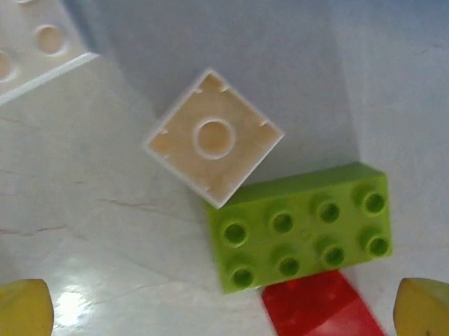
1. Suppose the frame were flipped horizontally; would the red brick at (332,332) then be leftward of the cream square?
yes
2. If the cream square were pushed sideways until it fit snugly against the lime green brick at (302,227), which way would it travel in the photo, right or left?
right
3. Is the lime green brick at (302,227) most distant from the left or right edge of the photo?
left
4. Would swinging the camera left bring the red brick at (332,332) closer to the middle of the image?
no
